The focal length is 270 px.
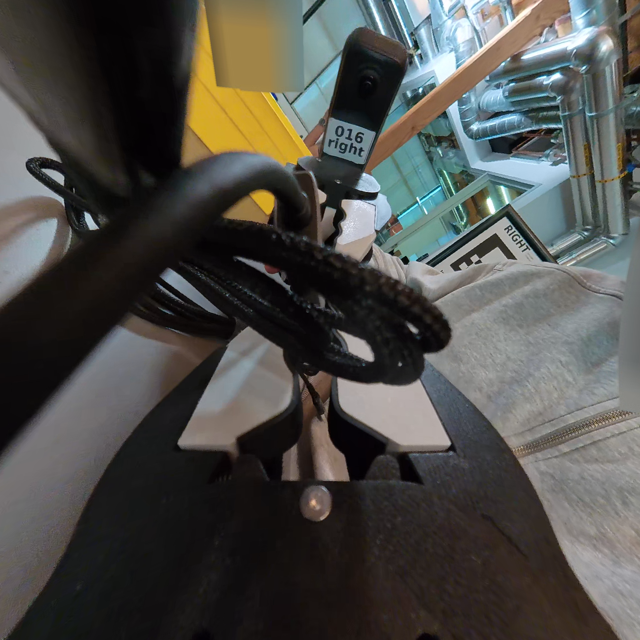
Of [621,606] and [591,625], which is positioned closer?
[591,625]

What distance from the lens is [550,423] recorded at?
0.756ft

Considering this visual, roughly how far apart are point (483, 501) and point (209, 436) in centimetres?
6.1

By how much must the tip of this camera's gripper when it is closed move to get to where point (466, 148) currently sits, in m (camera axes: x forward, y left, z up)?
(3.580, -2.029, 2.369)

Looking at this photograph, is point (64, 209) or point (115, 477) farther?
point (64, 209)

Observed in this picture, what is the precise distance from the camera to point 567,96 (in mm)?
1963

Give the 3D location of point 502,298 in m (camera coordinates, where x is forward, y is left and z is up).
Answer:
(0.336, -0.228, 0.027)

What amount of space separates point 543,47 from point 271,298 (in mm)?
3204

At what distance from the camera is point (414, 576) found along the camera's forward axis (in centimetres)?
4.1

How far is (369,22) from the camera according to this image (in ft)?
14.727

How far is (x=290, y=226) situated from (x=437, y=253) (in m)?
0.905

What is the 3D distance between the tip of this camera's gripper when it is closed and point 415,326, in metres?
0.093

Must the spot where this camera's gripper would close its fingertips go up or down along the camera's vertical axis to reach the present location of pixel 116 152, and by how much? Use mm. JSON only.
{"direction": "up", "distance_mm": 16}

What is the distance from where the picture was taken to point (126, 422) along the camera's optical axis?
0.114m

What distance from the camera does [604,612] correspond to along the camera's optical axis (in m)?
0.149

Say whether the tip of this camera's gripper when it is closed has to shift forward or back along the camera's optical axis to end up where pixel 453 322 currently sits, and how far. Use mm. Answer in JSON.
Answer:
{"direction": "forward", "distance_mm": 205}

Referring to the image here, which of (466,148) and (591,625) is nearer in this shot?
(591,625)

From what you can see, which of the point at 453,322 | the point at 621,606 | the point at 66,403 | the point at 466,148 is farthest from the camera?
the point at 466,148

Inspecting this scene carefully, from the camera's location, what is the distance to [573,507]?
0.620 feet

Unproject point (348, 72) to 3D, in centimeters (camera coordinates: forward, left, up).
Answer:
(18.7, -2.0, 17.3)

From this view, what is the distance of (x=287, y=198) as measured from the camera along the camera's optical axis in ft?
0.226

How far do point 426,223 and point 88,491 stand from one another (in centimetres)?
429.7

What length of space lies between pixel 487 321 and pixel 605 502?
0.613 feet

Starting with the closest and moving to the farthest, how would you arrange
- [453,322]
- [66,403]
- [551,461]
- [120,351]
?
[66,403] → [120,351] → [551,461] → [453,322]

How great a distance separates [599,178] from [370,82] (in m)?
3.051

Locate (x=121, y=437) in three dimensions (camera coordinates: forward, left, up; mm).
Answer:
(110, 81, -48)

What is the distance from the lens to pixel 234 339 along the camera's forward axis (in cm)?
9.7
